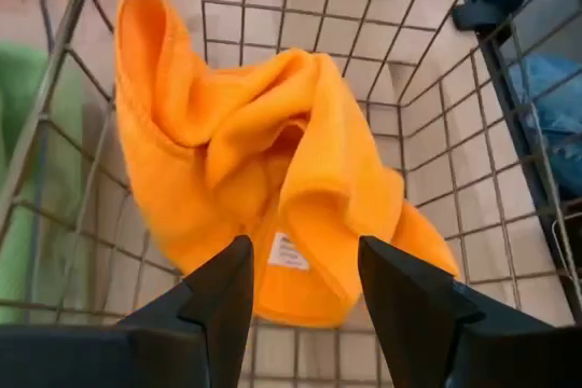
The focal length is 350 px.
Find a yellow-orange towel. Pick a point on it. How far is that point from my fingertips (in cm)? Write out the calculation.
Where the fingertips would meet: pixel (307, 258), depth ≈ 11.0 cm
Yellow-orange towel: pixel (249, 162), depth ≈ 20.3 cm
Ahead = object depth - fingertip depth = 20.3 - 11.0 = 9.3 cm
Right of the fingertips ≈ -2.5 cm
Down from the fingertips ≈ -4.0 cm
Total distance = √(ahead² + right² + down²) = √(9.3² + (-2.5)² + (-4.0)²) = 10.4 cm
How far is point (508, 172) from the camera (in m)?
0.268
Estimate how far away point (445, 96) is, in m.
0.291
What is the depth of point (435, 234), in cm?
19.1
